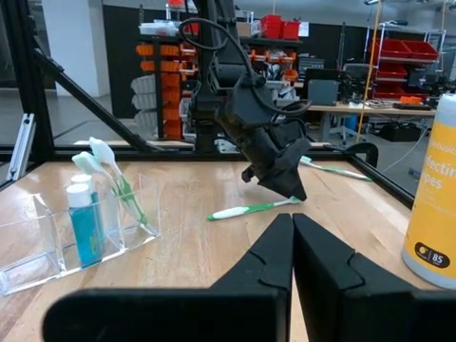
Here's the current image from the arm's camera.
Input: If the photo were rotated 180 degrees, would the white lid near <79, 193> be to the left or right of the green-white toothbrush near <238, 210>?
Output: Right.
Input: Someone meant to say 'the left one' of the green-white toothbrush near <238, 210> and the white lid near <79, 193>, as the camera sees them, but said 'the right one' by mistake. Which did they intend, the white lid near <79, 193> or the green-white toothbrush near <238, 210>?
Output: The white lid.
